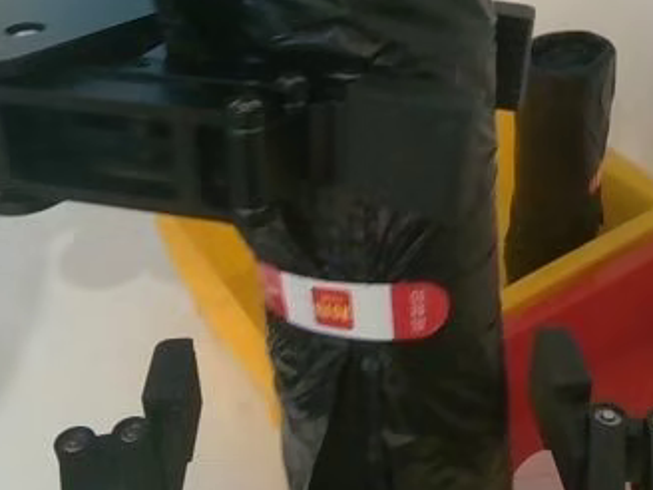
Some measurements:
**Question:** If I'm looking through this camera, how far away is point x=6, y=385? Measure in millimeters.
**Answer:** 456

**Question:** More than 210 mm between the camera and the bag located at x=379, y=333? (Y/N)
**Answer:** N

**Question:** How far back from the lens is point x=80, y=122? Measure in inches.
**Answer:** 5.0

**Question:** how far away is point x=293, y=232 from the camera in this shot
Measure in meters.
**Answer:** 0.143

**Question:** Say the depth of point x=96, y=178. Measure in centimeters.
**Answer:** 13.0

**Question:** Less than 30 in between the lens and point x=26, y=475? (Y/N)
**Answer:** Y

